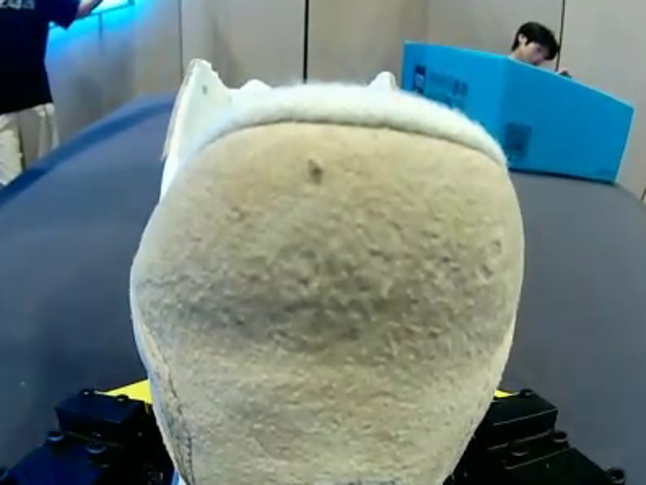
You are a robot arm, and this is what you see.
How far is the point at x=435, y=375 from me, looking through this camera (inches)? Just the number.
2.0
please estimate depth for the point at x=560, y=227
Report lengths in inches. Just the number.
10.8
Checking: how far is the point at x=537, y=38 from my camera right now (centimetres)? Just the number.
120.2
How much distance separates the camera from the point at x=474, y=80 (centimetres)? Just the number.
38.8
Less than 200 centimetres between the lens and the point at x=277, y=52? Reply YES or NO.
YES
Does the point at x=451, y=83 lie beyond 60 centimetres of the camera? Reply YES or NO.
NO
